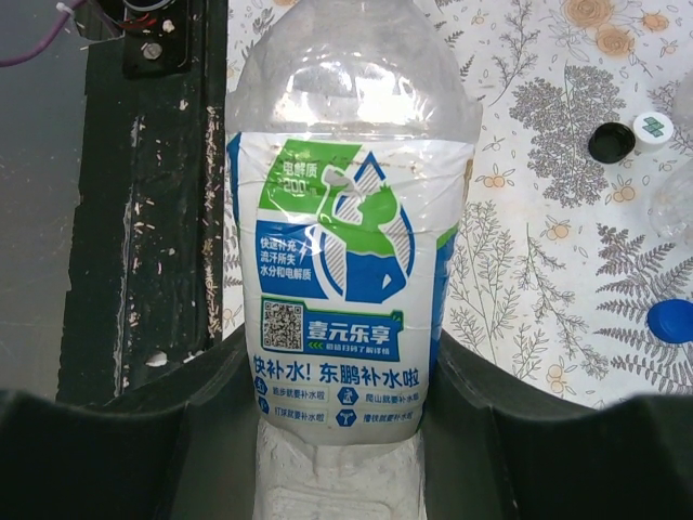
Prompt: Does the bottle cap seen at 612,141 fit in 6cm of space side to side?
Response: Yep

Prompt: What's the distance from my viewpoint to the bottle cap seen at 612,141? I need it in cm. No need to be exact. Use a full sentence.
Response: Measured from the camera, the bottle cap seen at 612,141 is 33cm away.

